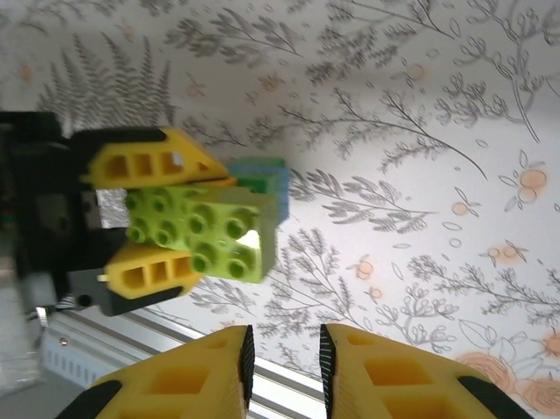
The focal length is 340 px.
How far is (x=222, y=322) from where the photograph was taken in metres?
0.299

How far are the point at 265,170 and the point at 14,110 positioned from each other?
29.4cm

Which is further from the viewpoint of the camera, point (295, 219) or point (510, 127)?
point (295, 219)

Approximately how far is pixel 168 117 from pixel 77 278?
16.0cm

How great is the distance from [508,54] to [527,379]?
8.10 inches

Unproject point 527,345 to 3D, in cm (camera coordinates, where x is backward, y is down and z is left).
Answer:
(-21.9, 8.8, -16.1)

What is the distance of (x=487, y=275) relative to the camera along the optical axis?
8.59 inches

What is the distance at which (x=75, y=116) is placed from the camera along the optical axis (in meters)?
0.308

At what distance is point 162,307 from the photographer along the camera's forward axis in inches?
12.56

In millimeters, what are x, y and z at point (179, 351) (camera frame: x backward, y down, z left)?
(-75, 31, 22)

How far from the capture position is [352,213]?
0.789ft

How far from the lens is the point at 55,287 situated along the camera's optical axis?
15.0 centimetres

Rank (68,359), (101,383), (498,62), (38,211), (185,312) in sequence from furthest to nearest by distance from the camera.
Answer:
(68,359) > (185,312) > (498,62) > (38,211) > (101,383)

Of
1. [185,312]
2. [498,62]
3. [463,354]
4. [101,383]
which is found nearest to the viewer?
[101,383]

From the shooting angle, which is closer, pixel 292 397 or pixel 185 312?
pixel 292 397

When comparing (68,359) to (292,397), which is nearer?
(292,397)

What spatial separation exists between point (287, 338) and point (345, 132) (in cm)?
16.9

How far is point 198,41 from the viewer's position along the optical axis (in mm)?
254

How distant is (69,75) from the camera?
11.85 inches

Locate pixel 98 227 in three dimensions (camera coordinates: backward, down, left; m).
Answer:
(-0.201, 0.010, 0.107)

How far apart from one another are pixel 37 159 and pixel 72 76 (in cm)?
21.1

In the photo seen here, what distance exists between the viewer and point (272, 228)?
0.454 feet

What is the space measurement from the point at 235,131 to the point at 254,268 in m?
0.154
